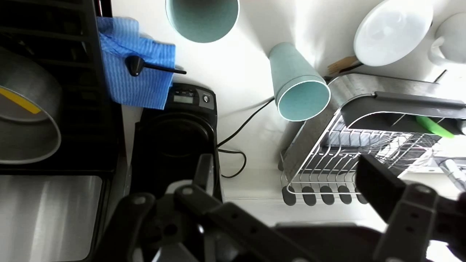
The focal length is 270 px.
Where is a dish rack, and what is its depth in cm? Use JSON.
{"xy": [402, 149], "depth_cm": 69.8}
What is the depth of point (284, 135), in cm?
71.1
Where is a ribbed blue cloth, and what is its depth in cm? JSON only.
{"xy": [139, 91], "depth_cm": 51.9}
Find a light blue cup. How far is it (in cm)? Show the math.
Location: (301, 98)
Edges: (269, 59), (317, 114)
Apparent size = √((317 - 269)² + (114 - 59)²) = 73 px
Actual size ≈ 13.8 cm
Distance = focal length · actual size / apparent size = 270 · 13.8 / 73 = 51.0 cm
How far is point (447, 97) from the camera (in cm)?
52.6
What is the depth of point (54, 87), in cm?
44.2
